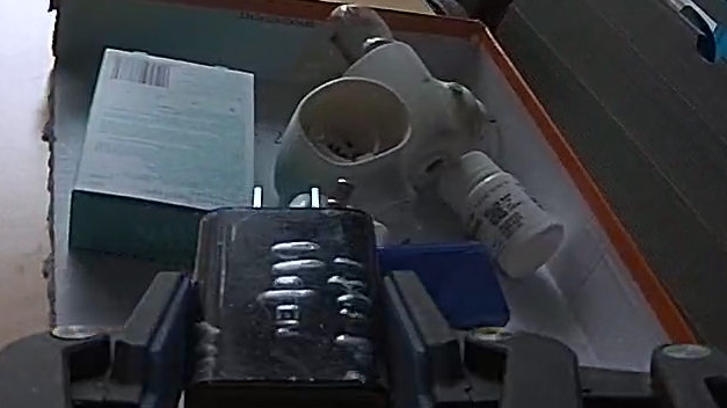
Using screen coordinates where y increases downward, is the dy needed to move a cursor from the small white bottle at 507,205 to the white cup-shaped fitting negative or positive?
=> negative
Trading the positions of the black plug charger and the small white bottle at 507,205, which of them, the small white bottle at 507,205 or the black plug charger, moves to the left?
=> the small white bottle
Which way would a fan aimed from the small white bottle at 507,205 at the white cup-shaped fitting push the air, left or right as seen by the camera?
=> left
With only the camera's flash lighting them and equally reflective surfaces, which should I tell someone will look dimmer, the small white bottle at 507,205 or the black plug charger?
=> the small white bottle
